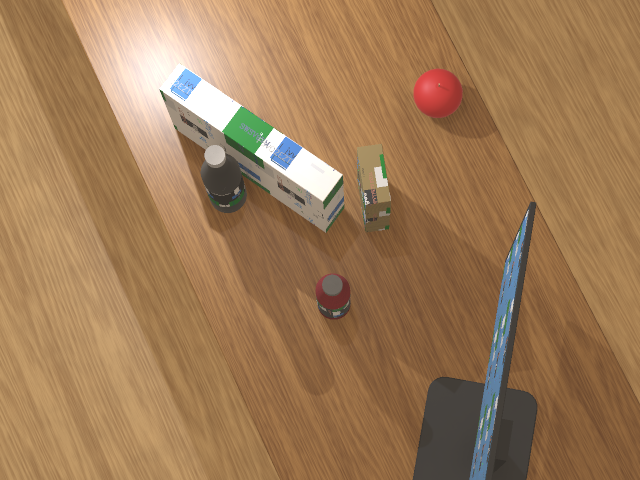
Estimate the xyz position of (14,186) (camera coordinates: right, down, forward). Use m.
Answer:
(-0.635, -0.111, 3.210)

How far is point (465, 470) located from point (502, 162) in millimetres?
494

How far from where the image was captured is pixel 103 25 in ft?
8.327

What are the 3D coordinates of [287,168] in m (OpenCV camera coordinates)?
(-0.048, -0.105, 2.267)

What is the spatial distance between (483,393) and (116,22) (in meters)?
0.855

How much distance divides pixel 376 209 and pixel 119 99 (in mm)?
491

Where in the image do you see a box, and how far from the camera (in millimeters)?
(254,148), 2275 millimeters

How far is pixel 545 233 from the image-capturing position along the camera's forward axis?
2.441m

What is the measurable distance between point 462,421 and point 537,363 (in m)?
0.149

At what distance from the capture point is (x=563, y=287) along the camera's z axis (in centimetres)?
242.1

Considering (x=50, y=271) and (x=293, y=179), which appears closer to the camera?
(x=293, y=179)

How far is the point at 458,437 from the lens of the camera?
2.363 metres

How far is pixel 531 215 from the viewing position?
200.0cm

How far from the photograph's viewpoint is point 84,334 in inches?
123.48

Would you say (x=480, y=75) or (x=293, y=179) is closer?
(x=293, y=179)

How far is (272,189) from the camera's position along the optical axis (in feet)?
7.933

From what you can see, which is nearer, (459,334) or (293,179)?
(293,179)

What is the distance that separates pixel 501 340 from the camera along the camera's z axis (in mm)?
2094
